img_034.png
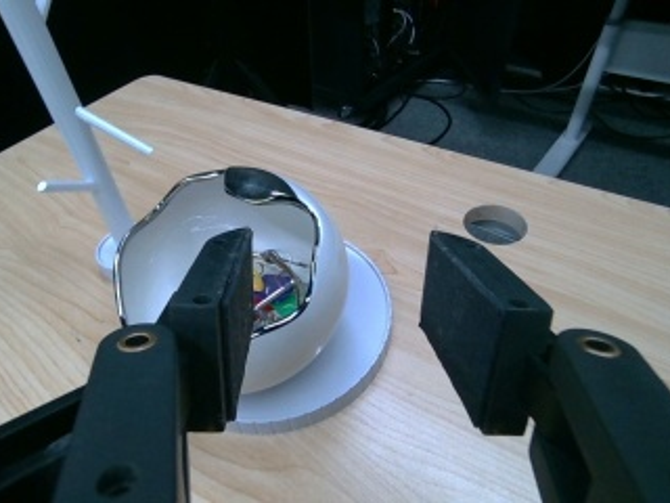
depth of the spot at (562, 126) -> 65.6 in
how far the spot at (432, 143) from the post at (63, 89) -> 58.5 in
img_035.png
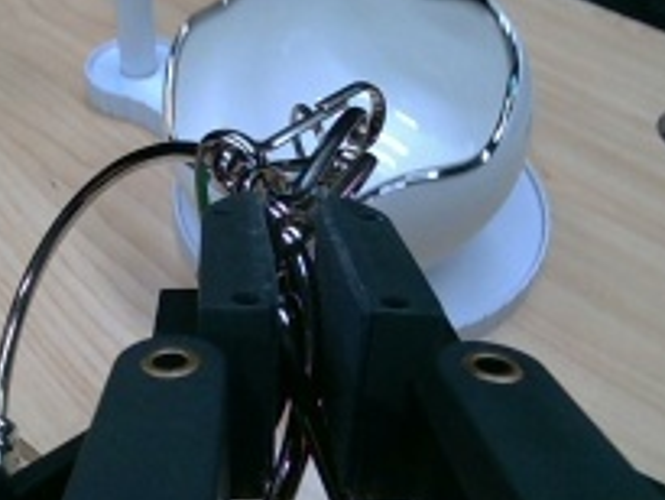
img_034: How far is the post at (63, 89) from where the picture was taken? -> 10.8 in
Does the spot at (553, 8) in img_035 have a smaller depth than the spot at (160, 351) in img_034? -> nope
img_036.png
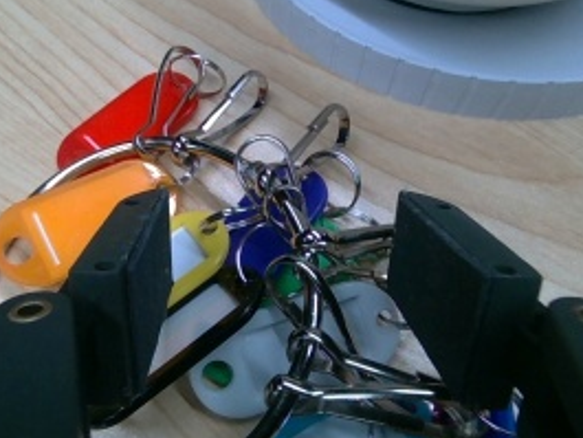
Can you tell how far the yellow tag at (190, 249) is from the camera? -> 4.0 in
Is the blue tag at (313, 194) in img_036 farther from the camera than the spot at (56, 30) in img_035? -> nope
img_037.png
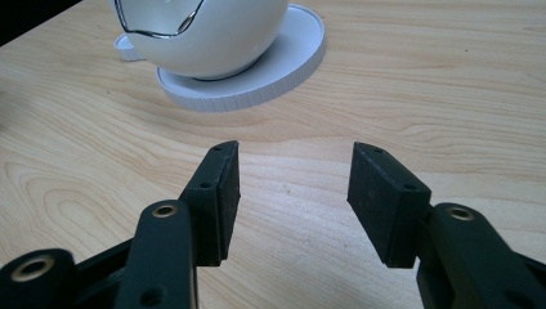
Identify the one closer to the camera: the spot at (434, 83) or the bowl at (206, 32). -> the bowl at (206, 32)
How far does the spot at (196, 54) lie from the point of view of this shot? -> 7.6 in
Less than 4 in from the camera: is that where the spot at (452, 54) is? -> nope
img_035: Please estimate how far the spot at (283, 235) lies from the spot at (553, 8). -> 16.6 in
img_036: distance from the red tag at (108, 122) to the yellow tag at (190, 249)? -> 2.2 in
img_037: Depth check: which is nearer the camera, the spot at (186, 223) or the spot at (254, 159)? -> the spot at (186, 223)
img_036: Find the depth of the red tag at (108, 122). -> 5.2 in
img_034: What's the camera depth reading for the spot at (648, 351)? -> 11.7 in
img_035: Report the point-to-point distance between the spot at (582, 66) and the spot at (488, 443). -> 16.2 in
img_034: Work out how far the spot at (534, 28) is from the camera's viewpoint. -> 73.2 in
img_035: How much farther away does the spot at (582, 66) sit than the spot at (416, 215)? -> 8.2 in
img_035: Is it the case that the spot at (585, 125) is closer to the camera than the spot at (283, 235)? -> nope
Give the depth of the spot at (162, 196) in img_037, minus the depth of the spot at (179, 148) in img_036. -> 2.3 in
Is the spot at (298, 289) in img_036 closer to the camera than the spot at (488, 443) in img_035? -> nope
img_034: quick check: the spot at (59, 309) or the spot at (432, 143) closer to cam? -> the spot at (59, 309)
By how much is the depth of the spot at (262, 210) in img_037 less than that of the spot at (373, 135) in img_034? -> 12.9 in
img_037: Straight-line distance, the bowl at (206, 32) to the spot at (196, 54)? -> 0.8 in
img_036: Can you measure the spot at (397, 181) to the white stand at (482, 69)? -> 1.5 in
